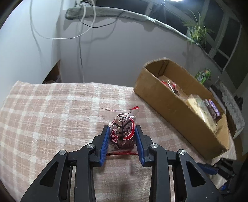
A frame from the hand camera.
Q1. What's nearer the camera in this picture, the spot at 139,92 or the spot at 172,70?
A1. the spot at 139,92

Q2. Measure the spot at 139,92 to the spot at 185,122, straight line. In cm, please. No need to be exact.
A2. about 10 cm

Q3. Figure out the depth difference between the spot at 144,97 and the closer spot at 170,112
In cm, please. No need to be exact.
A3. about 3 cm

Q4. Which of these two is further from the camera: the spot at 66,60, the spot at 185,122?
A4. the spot at 66,60

